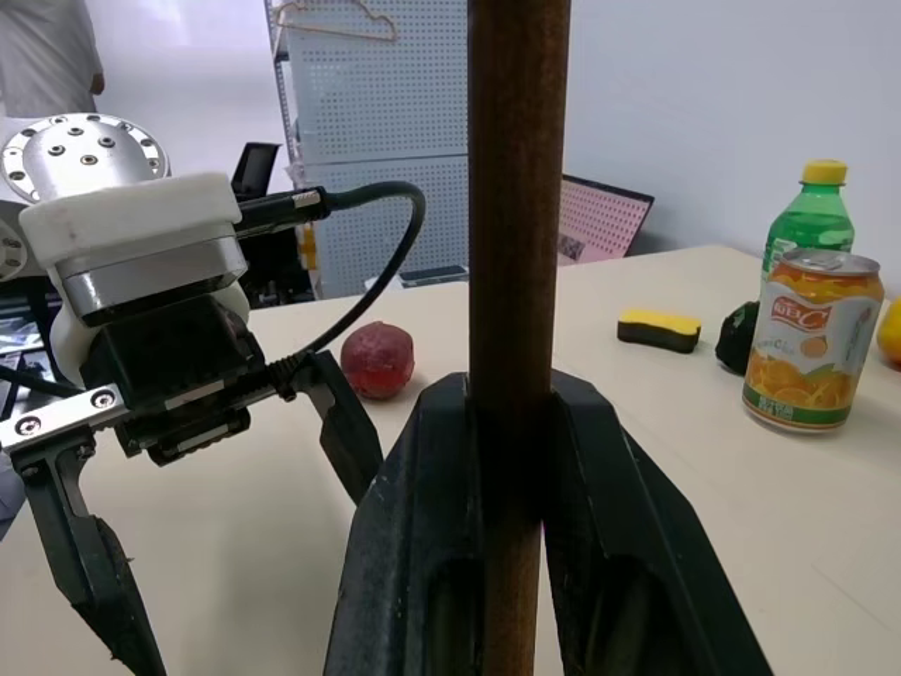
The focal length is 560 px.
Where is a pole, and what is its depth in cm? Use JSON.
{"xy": [517, 35], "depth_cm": 6.5}
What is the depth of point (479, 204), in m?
0.073
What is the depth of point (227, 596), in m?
0.259
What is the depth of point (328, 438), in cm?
20.2
